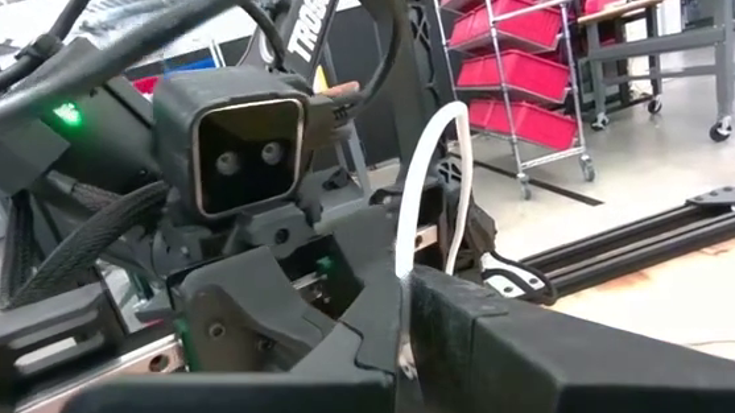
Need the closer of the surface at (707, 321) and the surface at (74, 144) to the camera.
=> the surface at (74, 144)
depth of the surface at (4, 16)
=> 3496 mm
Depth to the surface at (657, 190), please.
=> 2369 mm
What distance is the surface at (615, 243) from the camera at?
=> 520 mm
